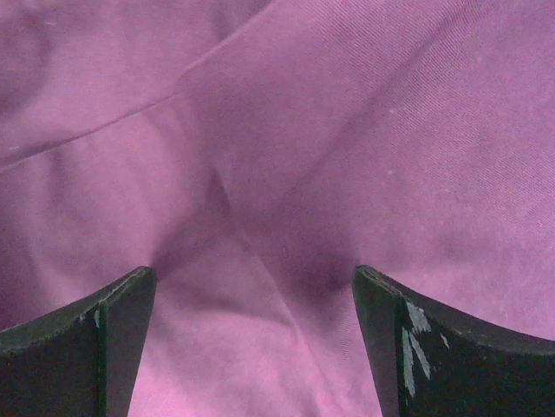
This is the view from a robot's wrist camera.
> From the camera, how far is the spot at pixel (x=534, y=22), in metres? Leave out the unit.
0.134
> I'd like the distance from the camera to the spot at pixel (x=516, y=189). (in metres) Leave out the unit.
0.151
> Judging by depth only, is the spot at pixel (x=378, y=76) nearer to the viewer than the spot at pixel (x=309, y=373)? Reply YES or NO.
YES
> Tell me the distance from the camera to the spot at pixel (x=303, y=271). (in metres) Leave out the unit.
0.156
> How far apart are the spot at pixel (x=534, y=22) and the spot at pixel (x=378, y=76) in real space, point to point, in metres? Leave out the unit.
0.055
> What depth would a depth sensor at the camera report for the spot at pixel (x=42, y=164), in metres? Leave out the unit.
0.138
